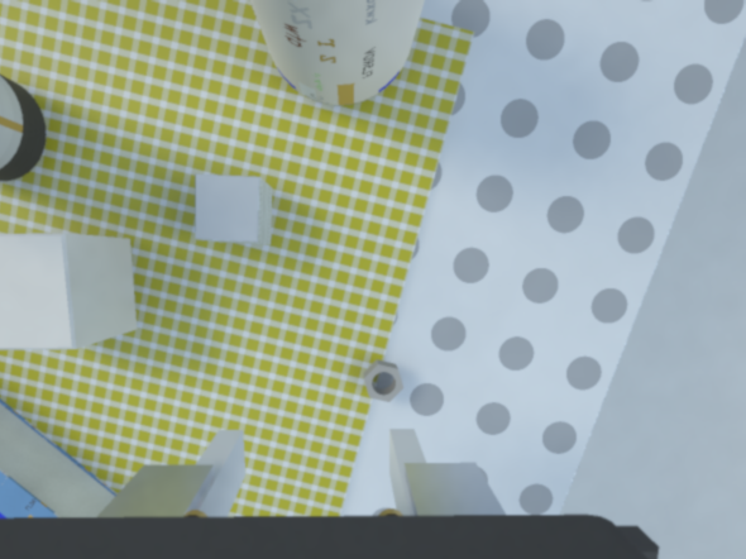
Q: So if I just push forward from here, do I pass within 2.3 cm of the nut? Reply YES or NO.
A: NO
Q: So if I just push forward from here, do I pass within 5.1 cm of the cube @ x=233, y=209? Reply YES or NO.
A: NO
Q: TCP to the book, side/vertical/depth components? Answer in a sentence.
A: The fingertips need to go 16.9 cm to the left, 4.8 cm down and 6.9 cm forward.
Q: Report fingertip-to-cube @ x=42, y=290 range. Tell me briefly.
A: That's about 13.8 cm.
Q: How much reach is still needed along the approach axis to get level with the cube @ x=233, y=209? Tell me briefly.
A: Still 7.1 cm.
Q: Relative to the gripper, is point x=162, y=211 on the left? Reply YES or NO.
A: YES
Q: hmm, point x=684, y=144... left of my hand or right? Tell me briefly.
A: Right, judging by the image.
